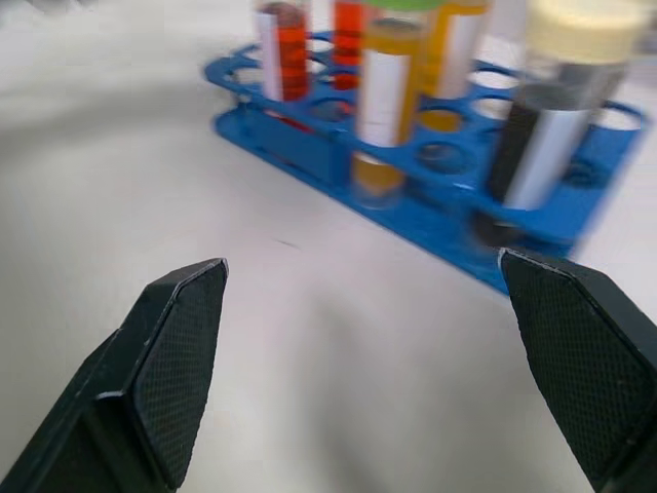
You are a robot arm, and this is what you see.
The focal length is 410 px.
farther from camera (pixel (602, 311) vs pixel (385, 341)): pixel (385, 341)
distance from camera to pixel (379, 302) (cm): 18.6
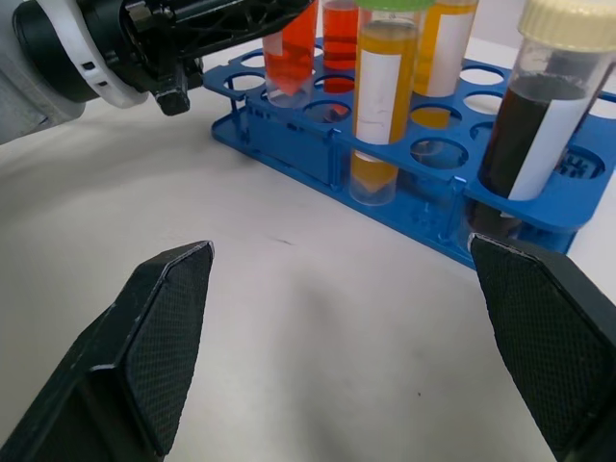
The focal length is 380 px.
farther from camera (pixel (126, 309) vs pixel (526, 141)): pixel (526, 141)
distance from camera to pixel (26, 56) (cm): 16.8
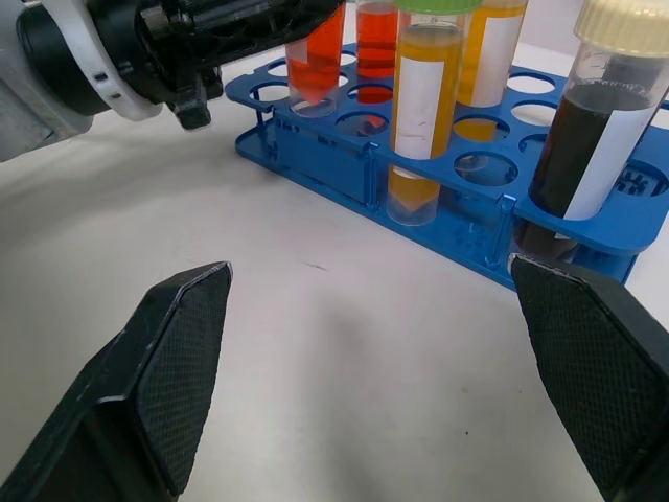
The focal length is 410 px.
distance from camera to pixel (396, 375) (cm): 15.9
